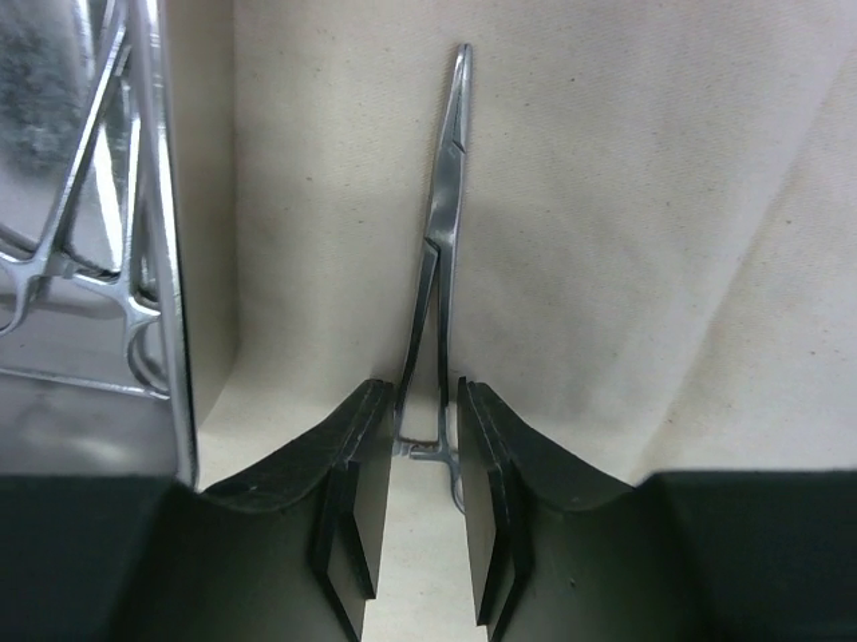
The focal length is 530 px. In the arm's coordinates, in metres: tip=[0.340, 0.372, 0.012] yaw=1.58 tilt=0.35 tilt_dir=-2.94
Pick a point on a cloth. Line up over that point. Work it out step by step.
Cloth: at (656, 286)
Spot straight below the gripper: (415, 385)
Error right in the picture ≈ 0.059 m
Error up in the picture ≈ 0.033 m
Picture right, in the arm's axes = (cos(yaw), sin(yaw)) = (cos(1.58), sin(1.58)) = (-0.009, 1.000)
Picture up, in the arm's axes = (-sin(yaw), cos(yaw)) = (-1.000, -0.009)
Move = error right × picture right + error up × picture up = 0.059 × (-0.009, 1.000) + 0.033 × (-1.000, -0.009) = (-0.034, 0.059) m
New position = tip + move = (0.340, 0.372) + (-0.034, 0.059) = (0.306, 0.431) m
Distance to move = √((-0.034)² + 0.059²) = 0.068 m
Lined up before moving (within 0.02 m)? 0.068 ≥ 0.02, so no
